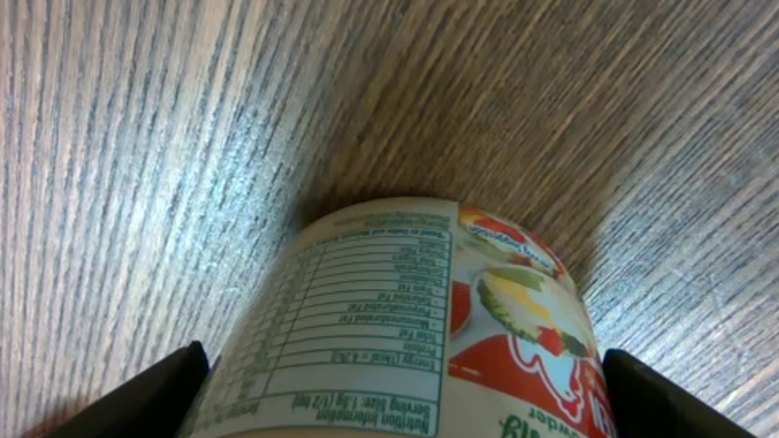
Relative to the gripper's fingertips, the printed label at <408, 320> is positioned 0.1 centimetres right, 2.5 centimetres up and 1.6 centimetres back.
